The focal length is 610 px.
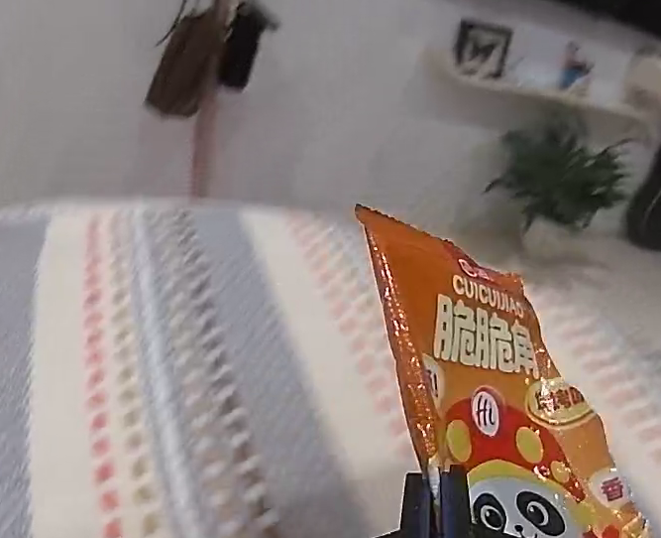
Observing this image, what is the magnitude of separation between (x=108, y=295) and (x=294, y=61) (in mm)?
1535

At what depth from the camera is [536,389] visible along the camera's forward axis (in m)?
0.155

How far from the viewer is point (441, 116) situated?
6.377ft

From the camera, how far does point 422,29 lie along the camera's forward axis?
5.775ft

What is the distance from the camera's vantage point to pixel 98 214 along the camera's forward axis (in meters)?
0.366

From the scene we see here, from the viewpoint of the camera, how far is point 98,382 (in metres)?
0.254

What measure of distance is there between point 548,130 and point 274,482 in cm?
202.9

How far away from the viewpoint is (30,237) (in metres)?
0.332

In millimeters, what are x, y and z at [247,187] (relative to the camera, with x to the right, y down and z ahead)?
(-262, -255, 1880)

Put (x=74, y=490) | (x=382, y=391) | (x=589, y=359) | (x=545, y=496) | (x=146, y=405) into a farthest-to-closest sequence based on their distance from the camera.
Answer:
(x=589, y=359)
(x=382, y=391)
(x=146, y=405)
(x=74, y=490)
(x=545, y=496)

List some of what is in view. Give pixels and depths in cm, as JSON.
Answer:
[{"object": "striped bed cover", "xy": [43, 477], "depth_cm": 20.8}, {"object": "panda", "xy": [508, 398], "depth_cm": 14.8}]

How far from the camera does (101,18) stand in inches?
58.19

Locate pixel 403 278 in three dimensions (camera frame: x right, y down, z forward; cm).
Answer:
(1.8, 0.2, 14.8)

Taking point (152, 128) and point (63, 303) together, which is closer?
point (63, 303)

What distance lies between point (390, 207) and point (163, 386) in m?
1.854

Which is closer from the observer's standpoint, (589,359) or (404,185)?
(589,359)

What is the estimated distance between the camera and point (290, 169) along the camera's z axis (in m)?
1.893

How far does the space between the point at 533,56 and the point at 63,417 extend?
2021 millimetres
